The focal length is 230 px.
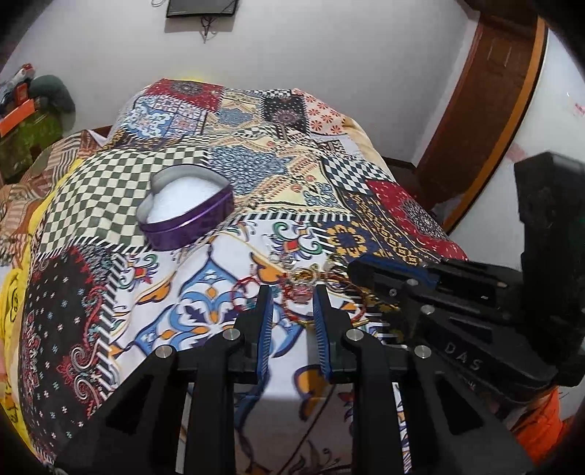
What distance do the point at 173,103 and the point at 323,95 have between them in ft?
3.974

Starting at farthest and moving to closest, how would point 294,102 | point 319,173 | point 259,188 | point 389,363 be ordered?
point 294,102, point 319,173, point 259,188, point 389,363

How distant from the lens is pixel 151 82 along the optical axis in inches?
36.32

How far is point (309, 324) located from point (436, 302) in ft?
0.259

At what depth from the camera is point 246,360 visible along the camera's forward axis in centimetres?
7.0

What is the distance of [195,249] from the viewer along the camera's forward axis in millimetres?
180

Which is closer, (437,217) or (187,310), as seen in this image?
(187,310)

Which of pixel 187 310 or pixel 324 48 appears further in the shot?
pixel 324 48

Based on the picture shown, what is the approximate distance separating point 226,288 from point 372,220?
0.203m

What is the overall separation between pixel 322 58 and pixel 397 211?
1.367 m

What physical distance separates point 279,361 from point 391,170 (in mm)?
2159

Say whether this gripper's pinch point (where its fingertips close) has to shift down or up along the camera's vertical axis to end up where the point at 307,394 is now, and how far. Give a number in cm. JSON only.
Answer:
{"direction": "down", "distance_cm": 4.6}

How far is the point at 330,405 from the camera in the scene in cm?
9.0

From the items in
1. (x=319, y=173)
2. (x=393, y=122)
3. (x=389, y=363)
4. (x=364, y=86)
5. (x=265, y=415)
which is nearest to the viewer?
(x=389, y=363)

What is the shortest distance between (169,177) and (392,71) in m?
1.797

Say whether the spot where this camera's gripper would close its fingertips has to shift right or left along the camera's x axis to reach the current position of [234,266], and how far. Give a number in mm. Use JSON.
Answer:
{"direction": "left", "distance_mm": 44}

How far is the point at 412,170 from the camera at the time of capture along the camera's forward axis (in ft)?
6.669

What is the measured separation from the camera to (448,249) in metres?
0.263

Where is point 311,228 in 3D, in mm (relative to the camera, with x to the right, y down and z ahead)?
(18, -7, 216)

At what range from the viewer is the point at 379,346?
6.9 cm

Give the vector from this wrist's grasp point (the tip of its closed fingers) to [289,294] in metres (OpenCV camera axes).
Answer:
(-0.002, 0.007, 0.025)

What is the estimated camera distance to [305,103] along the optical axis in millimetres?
681

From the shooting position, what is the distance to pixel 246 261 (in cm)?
16.9

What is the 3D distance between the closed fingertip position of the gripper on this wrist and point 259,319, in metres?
0.044

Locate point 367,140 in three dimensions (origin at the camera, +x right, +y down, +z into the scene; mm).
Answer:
(248, -317, 674)

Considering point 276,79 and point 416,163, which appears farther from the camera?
point 416,163

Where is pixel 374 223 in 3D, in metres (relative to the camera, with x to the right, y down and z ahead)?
(0.102, -0.016, 0.271)
